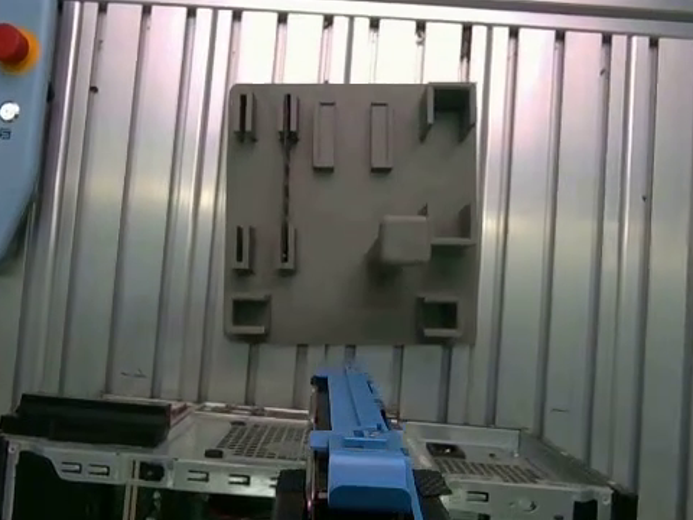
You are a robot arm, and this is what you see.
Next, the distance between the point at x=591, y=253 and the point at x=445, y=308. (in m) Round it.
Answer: 0.14 m
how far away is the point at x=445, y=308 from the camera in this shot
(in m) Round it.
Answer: 0.44 m
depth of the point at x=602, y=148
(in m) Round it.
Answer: 0.50 m
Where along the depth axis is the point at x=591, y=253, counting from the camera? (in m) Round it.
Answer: 0.49 m
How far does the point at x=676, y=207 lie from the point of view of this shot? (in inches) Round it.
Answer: 19 in
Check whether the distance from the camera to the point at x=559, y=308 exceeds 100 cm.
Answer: nope
